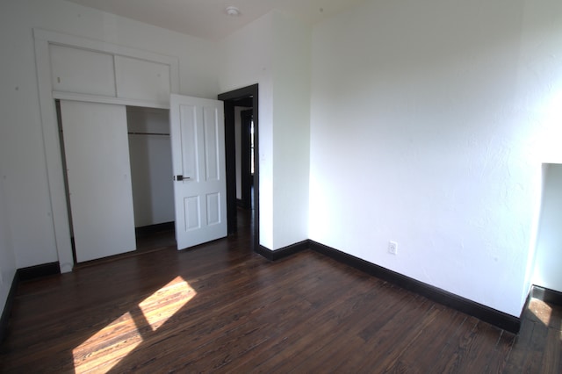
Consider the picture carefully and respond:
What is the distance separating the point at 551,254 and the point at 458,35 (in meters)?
2.11

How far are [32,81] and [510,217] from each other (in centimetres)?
460

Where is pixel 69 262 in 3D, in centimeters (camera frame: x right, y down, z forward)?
(-242, 87, 299)

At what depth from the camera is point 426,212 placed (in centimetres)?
249

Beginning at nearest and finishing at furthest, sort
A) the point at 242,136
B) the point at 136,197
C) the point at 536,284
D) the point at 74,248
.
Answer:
the point at 536,284
the point at 74,248
the point at 136,197
the point at 242,136

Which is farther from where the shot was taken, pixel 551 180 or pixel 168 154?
pixel 168 154

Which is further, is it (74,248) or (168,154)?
(168,154)

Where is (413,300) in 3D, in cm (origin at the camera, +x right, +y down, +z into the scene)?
(125, 107, 247)

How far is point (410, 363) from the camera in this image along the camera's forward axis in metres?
1.76

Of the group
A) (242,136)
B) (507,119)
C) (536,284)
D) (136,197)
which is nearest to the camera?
(507,119)

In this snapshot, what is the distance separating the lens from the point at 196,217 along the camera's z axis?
3.74 meters

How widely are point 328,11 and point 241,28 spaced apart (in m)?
1.14

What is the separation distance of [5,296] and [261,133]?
9.27 ft

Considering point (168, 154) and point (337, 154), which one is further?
point (168, 154)

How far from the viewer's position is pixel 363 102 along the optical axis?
2.89m

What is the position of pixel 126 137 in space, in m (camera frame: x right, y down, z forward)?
(-1.98, -0.64, 3.36)

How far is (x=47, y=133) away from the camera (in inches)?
110

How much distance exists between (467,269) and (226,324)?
2099 mm

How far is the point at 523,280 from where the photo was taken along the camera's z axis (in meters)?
2.01

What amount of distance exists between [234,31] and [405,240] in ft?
11.1

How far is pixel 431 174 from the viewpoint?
2.42m

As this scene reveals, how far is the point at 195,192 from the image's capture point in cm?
369

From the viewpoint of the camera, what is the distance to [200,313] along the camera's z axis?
2248 millimetres
